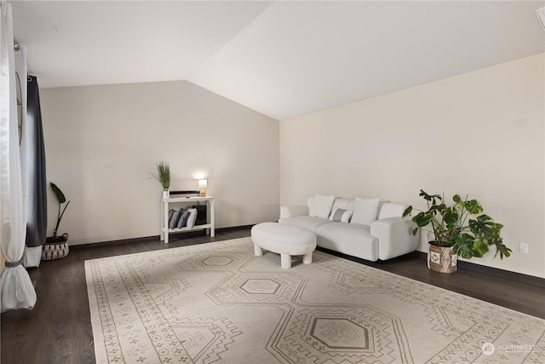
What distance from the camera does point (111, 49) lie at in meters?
3.51

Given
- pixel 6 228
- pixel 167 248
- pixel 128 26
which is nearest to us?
pixel 6 228

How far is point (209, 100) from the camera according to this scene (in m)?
6.06

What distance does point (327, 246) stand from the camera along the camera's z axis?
4.35 metres

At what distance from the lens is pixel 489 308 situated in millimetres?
2570

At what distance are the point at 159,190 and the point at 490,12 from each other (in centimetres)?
521

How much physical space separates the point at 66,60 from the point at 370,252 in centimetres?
439

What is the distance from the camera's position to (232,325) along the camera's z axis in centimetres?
232

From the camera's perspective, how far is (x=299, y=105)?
5.82 meters

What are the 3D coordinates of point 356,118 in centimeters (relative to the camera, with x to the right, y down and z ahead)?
(147, -110, 519)

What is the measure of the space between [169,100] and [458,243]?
16.8 ft

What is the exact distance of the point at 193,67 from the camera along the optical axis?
4.93 metres

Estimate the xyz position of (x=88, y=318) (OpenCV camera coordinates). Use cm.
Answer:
(-152, 113, 246)

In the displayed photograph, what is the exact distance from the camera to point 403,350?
1.96 m

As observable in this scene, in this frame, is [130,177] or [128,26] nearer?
[128,26]

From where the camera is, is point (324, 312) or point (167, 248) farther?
point (167, 248)

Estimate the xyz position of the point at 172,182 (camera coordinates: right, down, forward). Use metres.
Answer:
(-1.89, 0.02, 5.61)

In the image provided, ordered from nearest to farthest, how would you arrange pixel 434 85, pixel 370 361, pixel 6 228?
pixel 370 361, pixel 6 228, pixel 434 85

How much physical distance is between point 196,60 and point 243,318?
149 inches

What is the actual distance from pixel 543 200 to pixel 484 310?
58.6 inches

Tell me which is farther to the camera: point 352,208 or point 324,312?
point 352,208

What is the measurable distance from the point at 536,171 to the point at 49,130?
642cm

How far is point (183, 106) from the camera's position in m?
5.75
